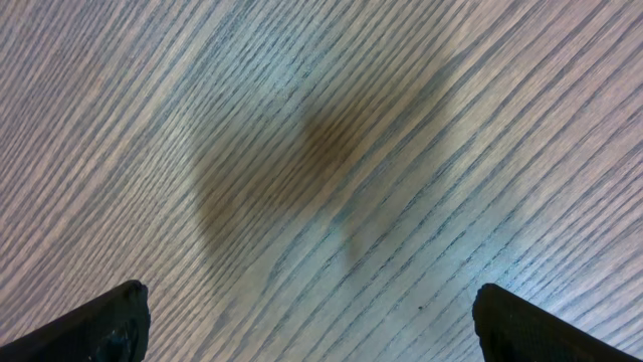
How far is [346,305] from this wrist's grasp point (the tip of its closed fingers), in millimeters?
79

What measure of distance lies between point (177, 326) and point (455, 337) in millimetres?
148

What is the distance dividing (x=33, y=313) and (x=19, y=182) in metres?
0.074

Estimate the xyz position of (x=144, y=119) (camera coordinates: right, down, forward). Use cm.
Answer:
(-8.1, -2.8, 15.0)

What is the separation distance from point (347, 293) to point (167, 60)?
0.456 feet

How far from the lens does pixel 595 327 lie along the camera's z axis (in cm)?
16.4

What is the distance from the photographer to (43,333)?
63mm

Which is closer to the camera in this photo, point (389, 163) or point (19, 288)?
point (389, 163)

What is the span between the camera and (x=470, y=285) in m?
0.162

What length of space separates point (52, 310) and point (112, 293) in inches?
5.45

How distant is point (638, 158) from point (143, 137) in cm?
22.5

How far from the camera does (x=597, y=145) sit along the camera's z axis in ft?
0.472

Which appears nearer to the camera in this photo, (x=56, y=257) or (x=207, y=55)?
(x=207, y=55)

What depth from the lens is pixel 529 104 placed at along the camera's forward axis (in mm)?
141

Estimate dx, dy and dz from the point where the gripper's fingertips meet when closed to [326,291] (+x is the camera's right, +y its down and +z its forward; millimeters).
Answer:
(4, 22, 71)

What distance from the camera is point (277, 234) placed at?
0.160 m

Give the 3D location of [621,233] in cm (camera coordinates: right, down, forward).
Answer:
(14.3, 2.6, 15.2)

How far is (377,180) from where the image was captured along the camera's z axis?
152mm

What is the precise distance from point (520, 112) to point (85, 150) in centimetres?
20.1

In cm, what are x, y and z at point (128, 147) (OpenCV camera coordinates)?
(-9.0, -1.5, 15.3)

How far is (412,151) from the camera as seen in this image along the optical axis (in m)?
0.148

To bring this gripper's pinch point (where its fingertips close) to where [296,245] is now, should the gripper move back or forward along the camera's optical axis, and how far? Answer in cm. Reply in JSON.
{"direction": "forward", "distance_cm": 6.6}

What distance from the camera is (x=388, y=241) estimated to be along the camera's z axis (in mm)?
158

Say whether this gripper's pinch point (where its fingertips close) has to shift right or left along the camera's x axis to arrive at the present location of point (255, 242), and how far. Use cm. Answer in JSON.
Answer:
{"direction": "left", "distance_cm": 3.1}

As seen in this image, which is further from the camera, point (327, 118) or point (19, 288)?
point (19, 288)
